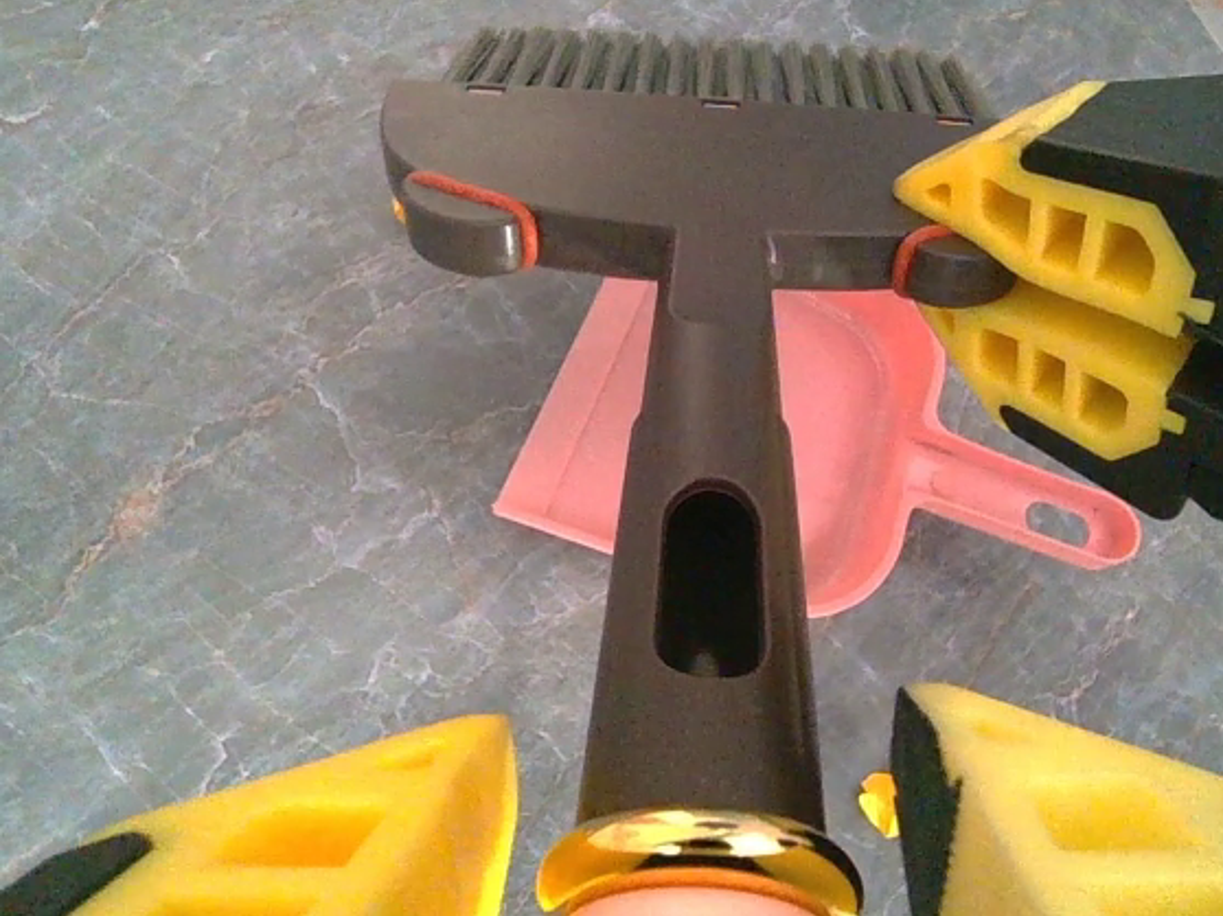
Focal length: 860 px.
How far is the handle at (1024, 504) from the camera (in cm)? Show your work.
Physical size: about 8.1 cm
Endpoints: (911, 461), (1136, 547)
Apparent size = sqrt((1136 - 911)^2 + (547 - 461)^2) = 241 px
Depth = focal length * physical size / apparent size = 860 * 8.1 / 241 = 28.9 cm
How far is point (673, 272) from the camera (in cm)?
14.3
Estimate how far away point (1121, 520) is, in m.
0.295
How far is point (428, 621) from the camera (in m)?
0.265
